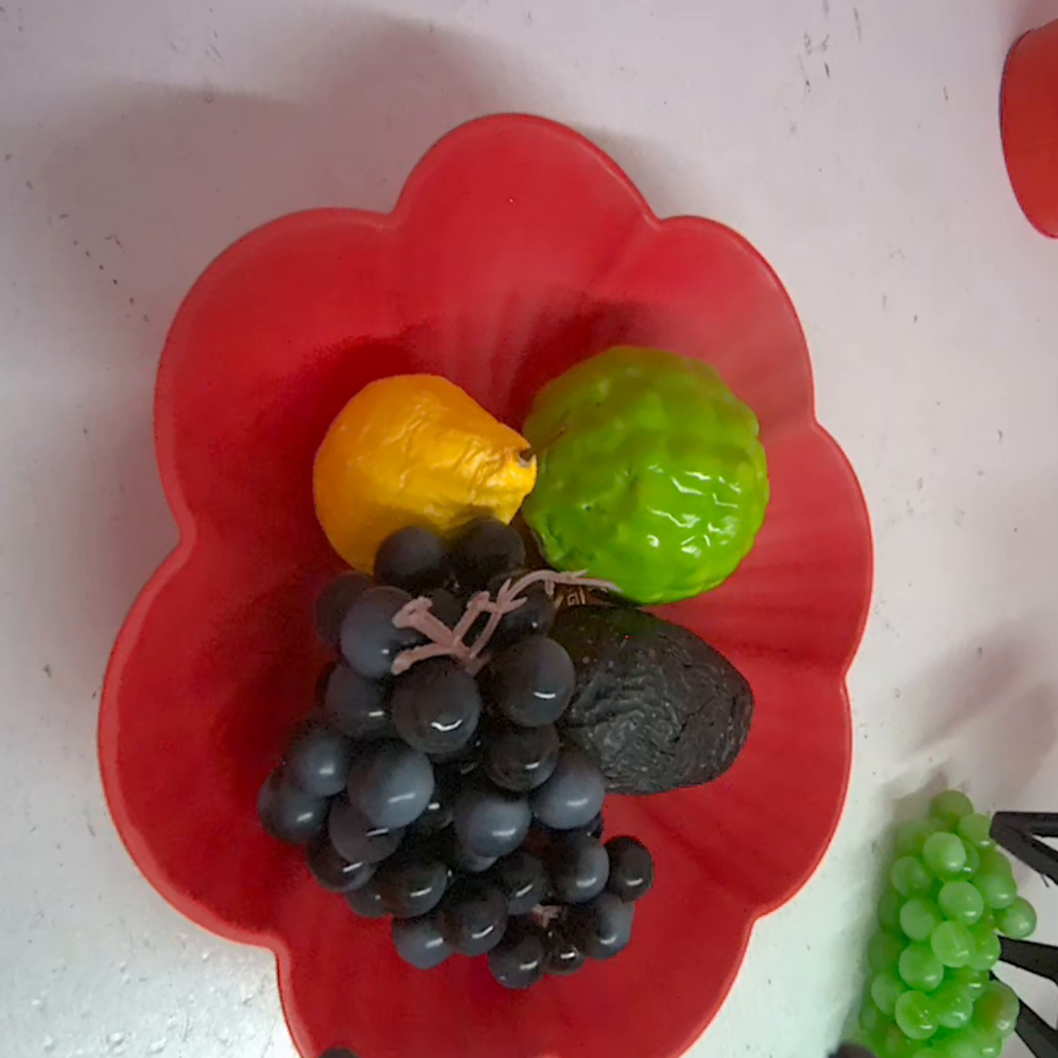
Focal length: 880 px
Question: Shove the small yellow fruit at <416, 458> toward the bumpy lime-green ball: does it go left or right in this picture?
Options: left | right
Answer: right

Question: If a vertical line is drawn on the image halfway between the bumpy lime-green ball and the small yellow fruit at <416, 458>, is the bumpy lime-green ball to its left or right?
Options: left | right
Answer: right

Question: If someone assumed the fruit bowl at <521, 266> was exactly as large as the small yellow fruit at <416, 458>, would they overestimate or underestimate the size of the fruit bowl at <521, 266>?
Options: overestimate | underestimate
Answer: underestimate

